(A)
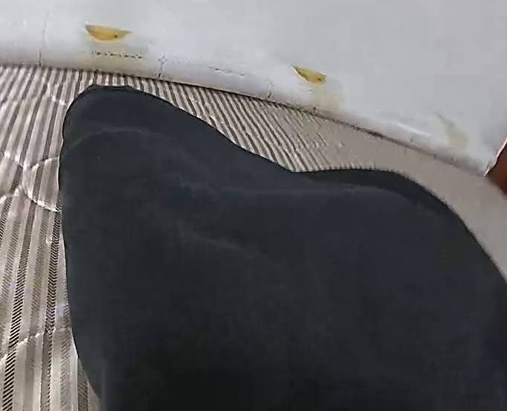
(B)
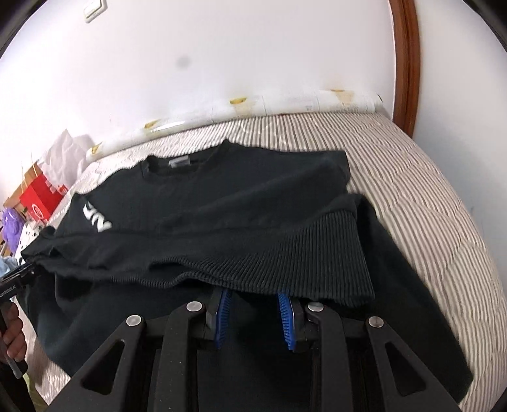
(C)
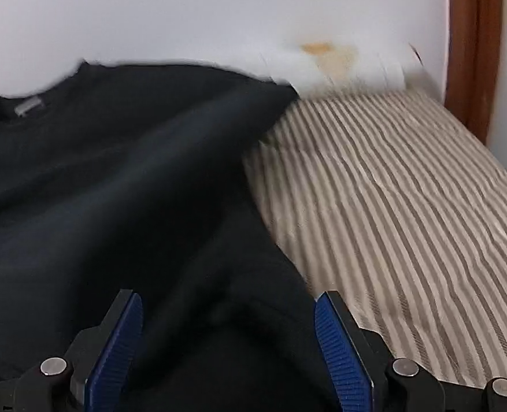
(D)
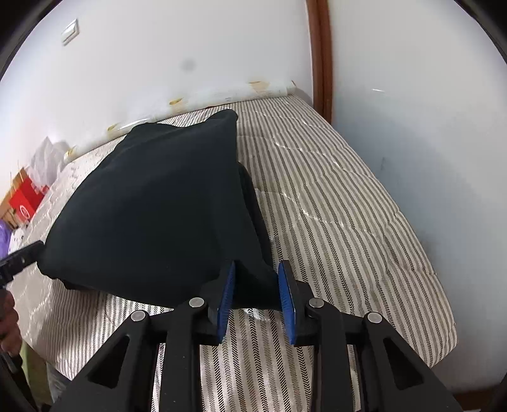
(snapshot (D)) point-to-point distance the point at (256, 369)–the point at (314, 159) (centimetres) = 24.7
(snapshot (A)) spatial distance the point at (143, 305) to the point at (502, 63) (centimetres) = 72.2
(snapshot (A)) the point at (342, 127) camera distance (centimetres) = 56.8
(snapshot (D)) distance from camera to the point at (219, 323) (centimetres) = 6.9
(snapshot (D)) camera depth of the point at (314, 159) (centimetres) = 25.3
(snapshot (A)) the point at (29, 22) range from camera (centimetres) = 43.2
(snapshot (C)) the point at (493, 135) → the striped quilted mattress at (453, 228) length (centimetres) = 27.5
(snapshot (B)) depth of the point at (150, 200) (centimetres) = 25.3
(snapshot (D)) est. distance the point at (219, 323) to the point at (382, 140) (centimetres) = 43.0
